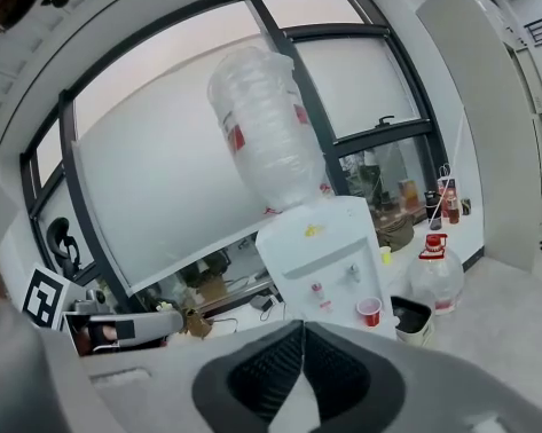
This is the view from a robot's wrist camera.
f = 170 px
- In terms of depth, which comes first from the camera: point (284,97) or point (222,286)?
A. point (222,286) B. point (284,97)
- B
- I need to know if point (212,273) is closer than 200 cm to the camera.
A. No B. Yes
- B
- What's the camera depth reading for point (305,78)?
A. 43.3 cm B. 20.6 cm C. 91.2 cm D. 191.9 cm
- C
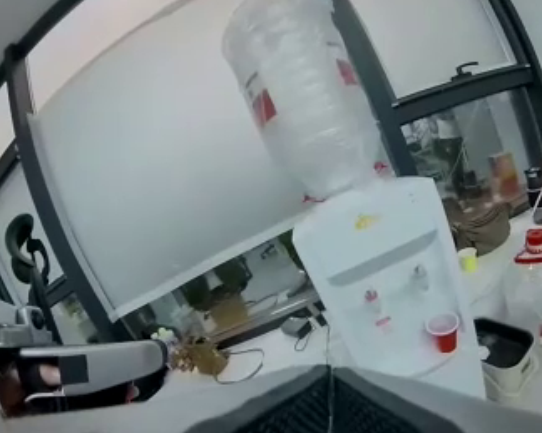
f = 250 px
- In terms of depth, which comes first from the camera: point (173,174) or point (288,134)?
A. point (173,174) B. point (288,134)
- B
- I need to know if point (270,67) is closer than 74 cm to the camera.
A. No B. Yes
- B
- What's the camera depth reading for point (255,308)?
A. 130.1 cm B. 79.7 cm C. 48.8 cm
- A
